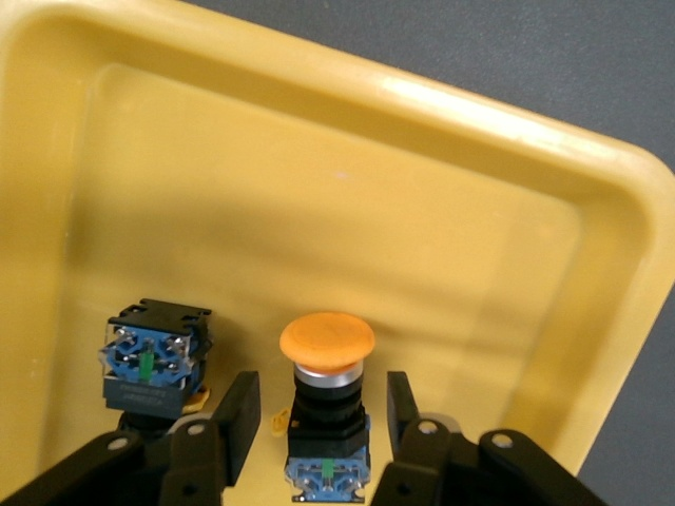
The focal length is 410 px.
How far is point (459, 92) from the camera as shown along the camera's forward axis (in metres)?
0.14

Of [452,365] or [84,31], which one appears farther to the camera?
[452,365]

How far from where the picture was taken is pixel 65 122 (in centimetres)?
16.2

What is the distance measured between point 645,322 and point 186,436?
16.7cm

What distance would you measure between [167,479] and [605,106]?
198 mm

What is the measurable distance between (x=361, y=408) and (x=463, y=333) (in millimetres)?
58

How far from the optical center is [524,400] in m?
0.19

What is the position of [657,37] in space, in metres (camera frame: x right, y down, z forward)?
(0.124, -0.085, 0.159)

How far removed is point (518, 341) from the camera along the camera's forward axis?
7.38 inches

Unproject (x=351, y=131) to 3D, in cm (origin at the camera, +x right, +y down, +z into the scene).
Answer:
(0.5, -5.0, 16.6)

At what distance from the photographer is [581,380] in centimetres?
16.5

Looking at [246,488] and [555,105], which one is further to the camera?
[246,488]

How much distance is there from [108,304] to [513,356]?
7.49 inches

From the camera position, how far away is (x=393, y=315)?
0.19 m

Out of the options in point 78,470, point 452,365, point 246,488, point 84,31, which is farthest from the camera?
point 246,488

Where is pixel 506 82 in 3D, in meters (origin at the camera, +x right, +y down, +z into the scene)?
(0.067, -0.070, 0.164)

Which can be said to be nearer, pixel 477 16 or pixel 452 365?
pixel 477 16

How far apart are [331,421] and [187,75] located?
149 millimetres

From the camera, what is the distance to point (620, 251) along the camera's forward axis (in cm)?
15.9

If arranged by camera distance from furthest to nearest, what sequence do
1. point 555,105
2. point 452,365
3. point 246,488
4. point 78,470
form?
point 246,488, point 452,365, point 555,105, point 78,470

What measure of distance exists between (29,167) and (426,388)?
7.58 inches

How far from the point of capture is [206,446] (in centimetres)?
10.7

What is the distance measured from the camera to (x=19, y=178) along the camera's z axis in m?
0.15
